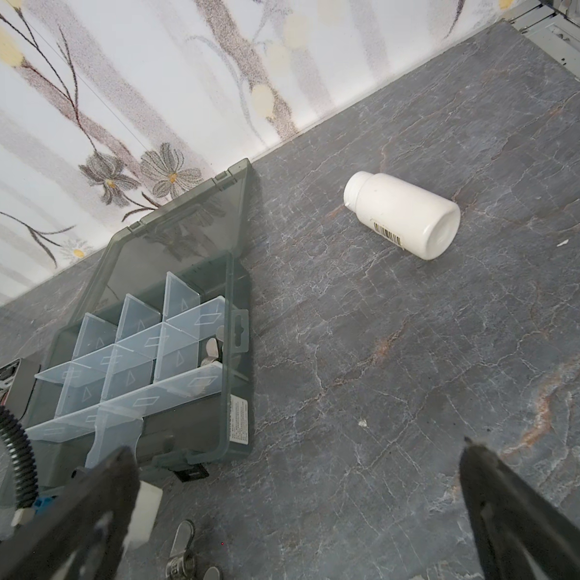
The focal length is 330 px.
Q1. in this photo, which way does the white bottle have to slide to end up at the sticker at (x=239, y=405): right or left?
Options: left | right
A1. left

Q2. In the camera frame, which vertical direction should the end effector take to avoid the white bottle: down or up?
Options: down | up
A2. down

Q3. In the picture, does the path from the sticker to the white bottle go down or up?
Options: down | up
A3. up

